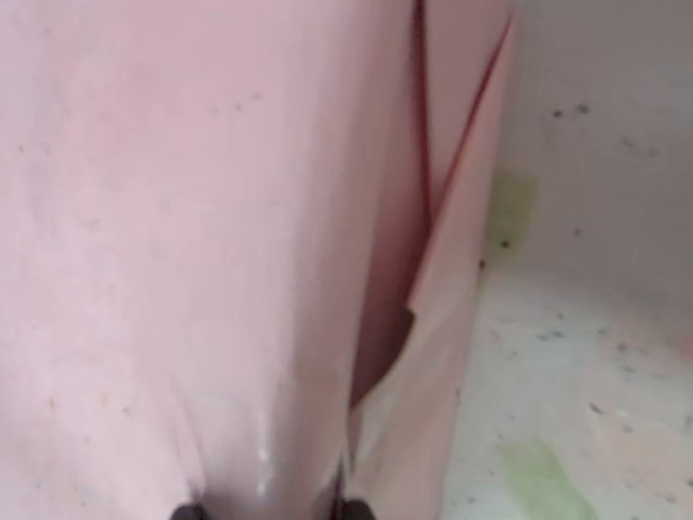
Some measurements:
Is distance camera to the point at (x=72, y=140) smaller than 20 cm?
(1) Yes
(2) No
(1)
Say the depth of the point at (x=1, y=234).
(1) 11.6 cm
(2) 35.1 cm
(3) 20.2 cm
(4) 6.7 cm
(1)
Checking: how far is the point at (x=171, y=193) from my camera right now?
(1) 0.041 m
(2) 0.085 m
(2)
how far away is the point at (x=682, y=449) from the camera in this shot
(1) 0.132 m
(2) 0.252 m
(1)
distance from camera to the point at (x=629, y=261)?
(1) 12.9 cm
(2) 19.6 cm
(1)
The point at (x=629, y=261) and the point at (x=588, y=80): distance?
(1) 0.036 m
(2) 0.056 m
(1)
